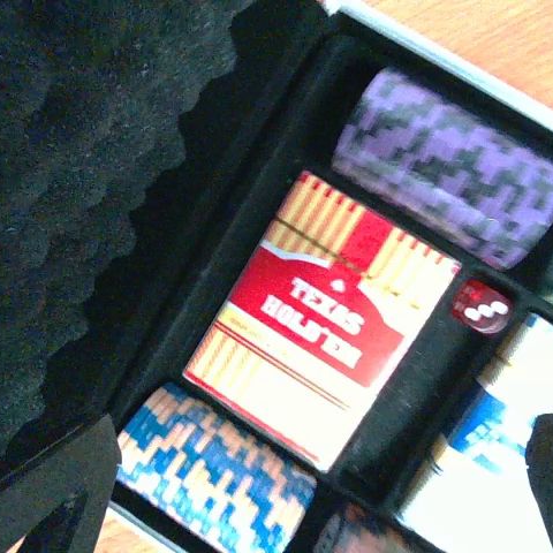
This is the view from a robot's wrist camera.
Using clock directions with 12 straight ahead, is the chip stacks at column 451, row 161 nearer 9 o'clock or 3 o'clock for someone behind the camera facing the same way? Answer in JSON.
Answer: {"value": "3 o'clock"}
If the robot shifts sideways to the camera's left, does it go away from or toward the chip stacks at column 451, row 161? Answer in JSON.
Answer: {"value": "away from"}
